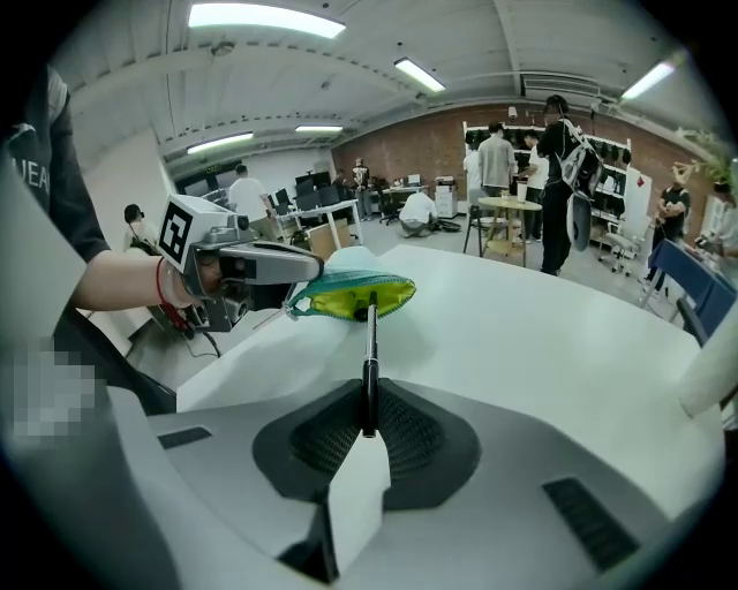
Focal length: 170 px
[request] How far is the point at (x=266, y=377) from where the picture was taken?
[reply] 20 cm
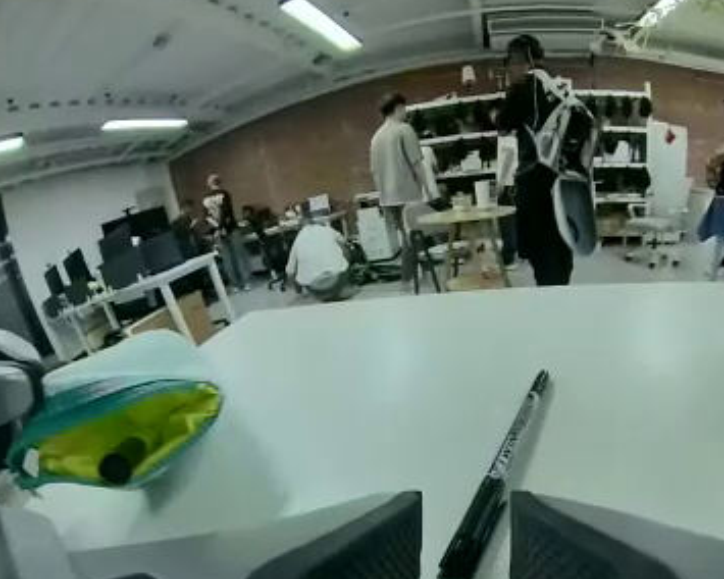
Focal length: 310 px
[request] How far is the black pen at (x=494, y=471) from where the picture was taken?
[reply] 11 cm
